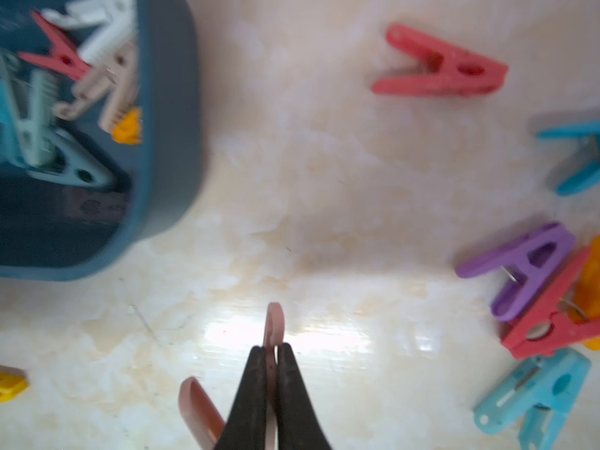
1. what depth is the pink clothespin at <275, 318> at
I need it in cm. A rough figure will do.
The camera is 11 cm from the pink clothespin at <275, 318>.
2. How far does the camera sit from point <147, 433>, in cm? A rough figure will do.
Point <147, 433> sits about 18 cm away.
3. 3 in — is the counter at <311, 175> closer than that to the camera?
no
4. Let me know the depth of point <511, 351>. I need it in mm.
Its depth is about 138 mm.
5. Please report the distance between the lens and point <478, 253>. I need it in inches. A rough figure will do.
It's about 6 in away.
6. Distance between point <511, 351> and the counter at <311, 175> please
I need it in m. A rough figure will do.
The distance is about 0.13 m.
